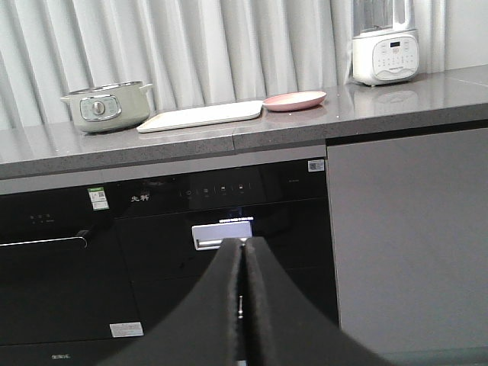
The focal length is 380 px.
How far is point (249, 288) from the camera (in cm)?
9.8
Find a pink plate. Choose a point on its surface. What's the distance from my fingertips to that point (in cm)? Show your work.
Where the fingertips would meet: pixel (244, 265), depth ≈ 12.0 cm
Pink plate: pixel (285, 104), depth ≈ 108.2 cm
Forward = object depth - fingertip depth = 108.2 - 12.0 = 96.2 cm
Right of the fingertips ≈ 11.9 cm
Down from the fingertips ≈ -22.1 cm
Distance = sqrt(forward^2 + right^2 + down^2) = sqrt(96.2^2 + 11.9^2 + (-22.1)^2) = 99.4 cm
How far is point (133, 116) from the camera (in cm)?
121.8
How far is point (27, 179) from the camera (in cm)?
102.6
